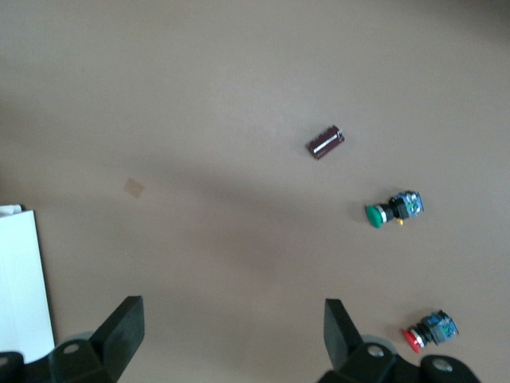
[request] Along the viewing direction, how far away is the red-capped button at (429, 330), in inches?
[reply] 19.9
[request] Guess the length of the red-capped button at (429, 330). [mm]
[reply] 81
